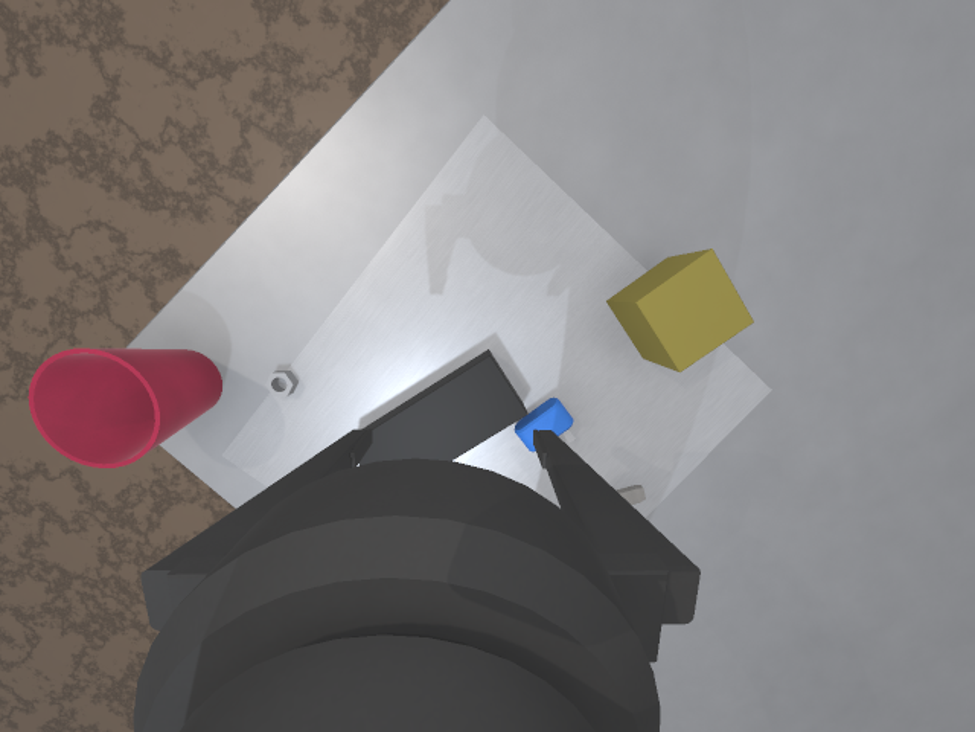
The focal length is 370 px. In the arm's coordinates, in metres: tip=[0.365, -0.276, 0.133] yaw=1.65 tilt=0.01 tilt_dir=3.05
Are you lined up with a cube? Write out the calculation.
Cube: pixel (681, 310)
Going straight down, the gripper lands at: (461, 381)
Gap right in the image ≈ 0.148 m
Gap up in the image ≈ 0.056 m
Image right, in the arm's axes = (cos(yaw), sin(yaw)) = (cos(1.65), sin(1.65)) = (-0.079, 0.997)
Image up, in the arm's axes = (-sin(yaw), cos(yaw)) = (-0.997, -0.079)
Move = gap right × image right + gap up × image up = 0.148 × (-0.079, 0.997) + 0.056 × (-0.997, -0.079) = (-0.068, 0.143) m
Target = tip + move = (0.365, -0.276) + (-0.068, 0.143) = (0.297, -0.133) m
Length of the move = √((-0.068)² + 0.143²) = 0.158 m
Lined up (within 0.02 m)? 0.158 ≥ 0.02, so no
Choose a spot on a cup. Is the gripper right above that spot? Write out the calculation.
Cup: pixel (116, 404)
Going straight down, the gripper lands at: (461, 381)
Gap right in the image ≈ -0.255 m
Gap up in the image ≈ -0.019 m
Image right, in the arm's axes = (cos(yaw), sin(yaw)) = (cos(1.65), sin(1.65)) = (-0.079, 0.997)
Image up, in the arm's axes = (-sin(yaw), cos(yaw)) = (-0.997, -0.079)
Move = gap right × image right + gap up × image up = -0.255 × (-0.079, 0.997) + (-0.019) × (-0.997, -0.079) = (0.039, -0.253) m
Target = tip + move = (0.365, -0.276) + (0.039, -0.253) = (0.404, -0.529) m
Length of the move = √(0.039² + (-0.253)²) = 0.256 m
Lined up (within 0.02 m)? 0.256 ≥ 0.02, so no
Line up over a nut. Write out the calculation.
Nut: pixel (274, 385)
Going straight down, the gripper lands at: (461, 381)
Gap right in the image ≈ -0.153 m
Gap up in the image ≈ -0.010 m
Image right, in the arm's axes = (cos(yaw), sin(yaw)) = (cos(1.65), sin(1.65)) = (-0.079, 0.997)
Image up, in the arm's axes = (-sin(yaw), cos(yaw)) = (-0.997, -0.079)
Move = gap right × image right + gap up × image up = -0.153 × (-0.079, 0.997) + (-0.010) × (-0.997, -0.079) = (0.022, -0.152) m
Target = tip + move = (0.365, -0.276) + (0.022, -0.152) = (0.387, -0.428) m
Length of the move = √(0.022² + (-0.152)²) = 0.154 m
Lined up already (within 0.02 m)? 0.154 ≥ 0.02, so no
